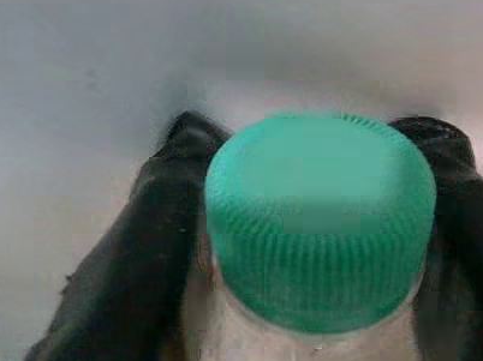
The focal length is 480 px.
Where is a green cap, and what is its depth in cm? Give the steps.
Pixel: (317, 211)
Edge pixels: (207, 224), (431, 224)
Span in the image = 431 - 207 = 224 px
Physical span ≈ 3.1 cm
Depth = focal length * physical span / span in the image = 480 * 3.1 / 224 = 6.6 cm
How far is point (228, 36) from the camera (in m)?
0.09
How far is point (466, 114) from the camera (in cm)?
9.5
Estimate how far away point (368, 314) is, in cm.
6.8
